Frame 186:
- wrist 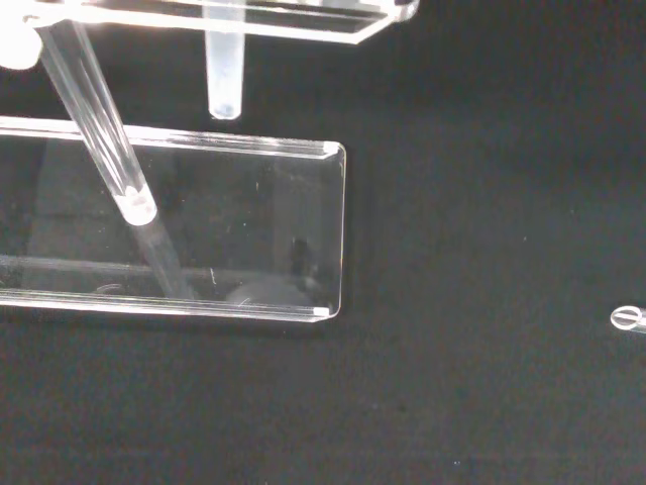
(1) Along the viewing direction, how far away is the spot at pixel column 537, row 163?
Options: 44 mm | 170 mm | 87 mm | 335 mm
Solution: 335 mm
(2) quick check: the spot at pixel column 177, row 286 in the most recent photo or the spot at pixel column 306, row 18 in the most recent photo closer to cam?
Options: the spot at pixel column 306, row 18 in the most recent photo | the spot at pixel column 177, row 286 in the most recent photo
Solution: the spot at pixel column 306, row 18 in the most recent photo
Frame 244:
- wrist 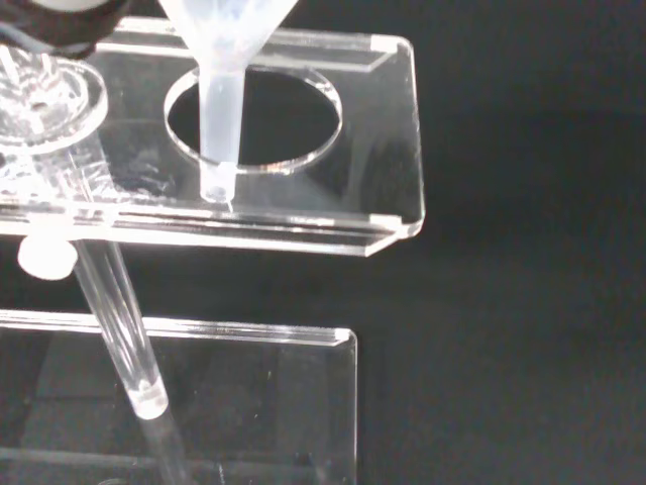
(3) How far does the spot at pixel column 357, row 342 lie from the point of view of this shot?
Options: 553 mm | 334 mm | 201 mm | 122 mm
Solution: 334 mm
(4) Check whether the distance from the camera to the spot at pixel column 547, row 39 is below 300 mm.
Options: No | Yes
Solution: No
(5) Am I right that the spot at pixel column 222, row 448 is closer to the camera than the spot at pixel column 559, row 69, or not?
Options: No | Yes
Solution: Yes
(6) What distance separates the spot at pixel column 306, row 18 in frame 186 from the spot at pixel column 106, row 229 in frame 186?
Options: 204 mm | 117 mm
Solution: 204 mm
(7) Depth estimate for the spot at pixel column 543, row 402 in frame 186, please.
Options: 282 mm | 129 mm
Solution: 282 mm
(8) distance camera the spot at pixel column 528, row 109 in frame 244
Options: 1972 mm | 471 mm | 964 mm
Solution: 471 mm
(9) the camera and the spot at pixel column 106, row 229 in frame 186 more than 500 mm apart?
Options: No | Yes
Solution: No
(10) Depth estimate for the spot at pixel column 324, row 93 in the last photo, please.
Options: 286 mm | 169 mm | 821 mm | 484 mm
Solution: 169 mm
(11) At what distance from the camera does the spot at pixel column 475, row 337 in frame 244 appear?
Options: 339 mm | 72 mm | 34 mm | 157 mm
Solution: 339 mm
